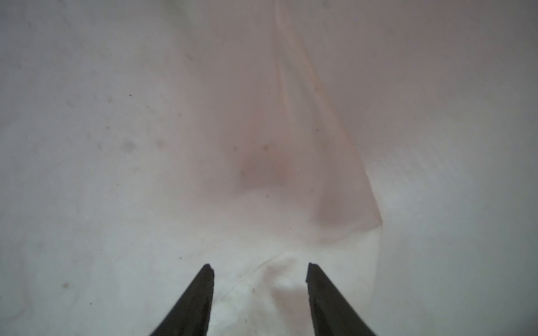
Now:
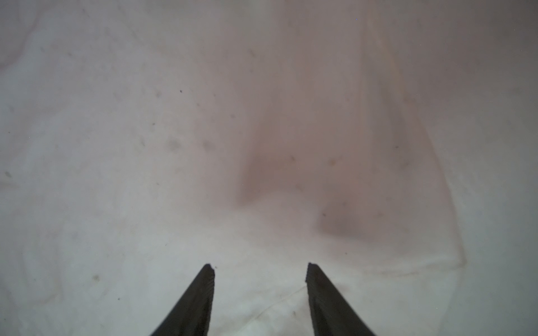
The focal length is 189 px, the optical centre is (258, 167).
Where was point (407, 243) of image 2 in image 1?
[337, 212]
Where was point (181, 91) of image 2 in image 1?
[130, 95]
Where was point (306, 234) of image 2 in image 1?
[256, 215]
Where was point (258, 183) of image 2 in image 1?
[208, 174]
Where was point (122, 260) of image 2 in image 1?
[90, 263]
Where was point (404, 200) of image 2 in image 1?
[330, 176]
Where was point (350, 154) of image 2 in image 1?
[283, 141]
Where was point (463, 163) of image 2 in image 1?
[369, 140]
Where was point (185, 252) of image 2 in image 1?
[150, 247]
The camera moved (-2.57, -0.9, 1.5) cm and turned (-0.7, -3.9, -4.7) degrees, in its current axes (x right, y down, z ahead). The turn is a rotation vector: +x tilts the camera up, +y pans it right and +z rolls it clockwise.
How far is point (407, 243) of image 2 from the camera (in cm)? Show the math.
In image 1: (337, 212)
Lens distortion: small
Corrected for the turn = (337, 212) rotated by (0.7, 3.9, 4.7) degrees = (348, 218)
Disparity in x = 348 - 407 = -59 px
Pixels from centre = 348 - 258 = 90 px
Depth = (focal length * move right - pixels from centre * move ahead) / disparity = (189 * (-2.57) - 90 * 1.5) / (-59) = (-485.73 - 135) / (-59) = -620.73 / (-59) = 10.5 cm
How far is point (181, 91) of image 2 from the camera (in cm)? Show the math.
In image 1: (130, 95)
Lens distortion: small
Corrected for the turn = (130, 95) rotated by (0.7, 3.9, 4.7) degrees = (153, 86)
Disparity in x = 153 - 181 = -28 px
Pixels from centre = 153 - 258 = -105 px
Depth = (focal length * move right - pixels from centre * move ahead) / disparity = (189 * (-2.57) - (-105) * 1.5) / (-28) = (-485.73 - (-157.5)) / (-28) = -328.23 / (-28) = 11.7 cm
